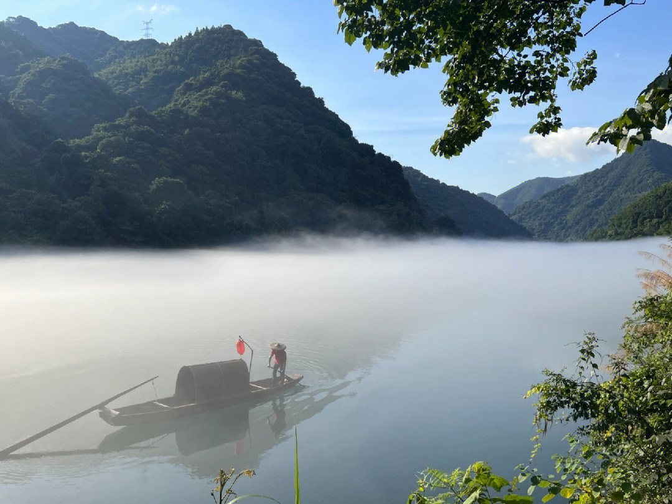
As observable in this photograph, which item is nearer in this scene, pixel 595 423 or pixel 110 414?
pixel 595 423

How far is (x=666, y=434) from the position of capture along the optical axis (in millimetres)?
4734

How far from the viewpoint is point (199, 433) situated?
668 inches

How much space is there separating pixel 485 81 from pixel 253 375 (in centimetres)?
1829

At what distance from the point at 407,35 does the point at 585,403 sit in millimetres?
5893

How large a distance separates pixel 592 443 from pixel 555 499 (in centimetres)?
594

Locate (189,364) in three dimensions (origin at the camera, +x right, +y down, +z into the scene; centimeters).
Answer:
(-690, 528, 2580)

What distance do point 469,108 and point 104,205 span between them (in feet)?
221

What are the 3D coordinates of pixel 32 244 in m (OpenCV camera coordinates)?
(-32.48, -0.80, 58.62)

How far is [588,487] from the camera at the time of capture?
447 cm

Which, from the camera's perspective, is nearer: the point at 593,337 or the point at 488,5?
the point at 488,5

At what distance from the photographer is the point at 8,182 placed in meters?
61.8

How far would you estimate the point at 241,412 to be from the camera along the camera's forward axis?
727 inches

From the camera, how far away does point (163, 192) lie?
72875 mm

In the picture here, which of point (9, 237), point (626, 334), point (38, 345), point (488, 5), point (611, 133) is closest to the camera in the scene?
point (611, 133)

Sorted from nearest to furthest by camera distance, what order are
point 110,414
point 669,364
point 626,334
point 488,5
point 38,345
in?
point 488,5, point 669,364, point 626,334, point 110,414, point 38,345

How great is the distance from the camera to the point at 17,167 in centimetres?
6500

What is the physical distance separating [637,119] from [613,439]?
5973 mm

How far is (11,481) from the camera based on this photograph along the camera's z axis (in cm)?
1323

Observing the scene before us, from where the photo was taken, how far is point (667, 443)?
17.4 ft

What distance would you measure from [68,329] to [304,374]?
1837 centimetres

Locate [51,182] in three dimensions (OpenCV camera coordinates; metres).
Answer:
(-33.99, -8.25, 65.38)

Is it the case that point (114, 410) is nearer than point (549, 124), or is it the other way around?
point (549, 124)
